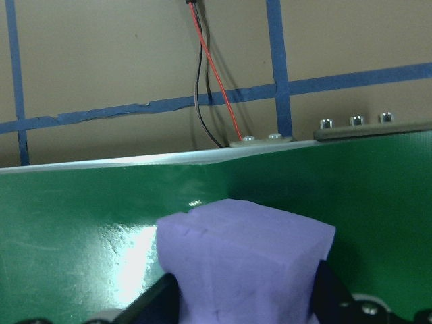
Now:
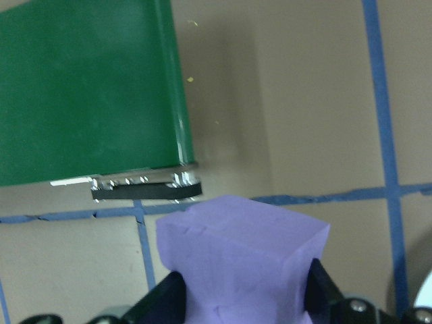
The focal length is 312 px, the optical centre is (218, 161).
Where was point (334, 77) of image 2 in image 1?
out of view
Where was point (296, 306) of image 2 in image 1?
on the gripper
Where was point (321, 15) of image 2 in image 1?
out of view
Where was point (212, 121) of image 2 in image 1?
out of view
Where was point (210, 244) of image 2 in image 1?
moved
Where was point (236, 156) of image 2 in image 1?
out of view
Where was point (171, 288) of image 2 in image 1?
on the gripper
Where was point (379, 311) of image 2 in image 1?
on the gripper
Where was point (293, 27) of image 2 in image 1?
out of view
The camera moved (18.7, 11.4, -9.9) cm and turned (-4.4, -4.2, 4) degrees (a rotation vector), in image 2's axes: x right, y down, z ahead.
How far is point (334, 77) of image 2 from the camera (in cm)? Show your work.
Same point in image 1: out of view, so can't triangulate
Estimated depth ≈ 26.3 cm
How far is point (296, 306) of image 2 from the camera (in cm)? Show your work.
Same point in image 1: it moves with the camera, so can't triangulate
Estimated depth ≈ 13.0 cm
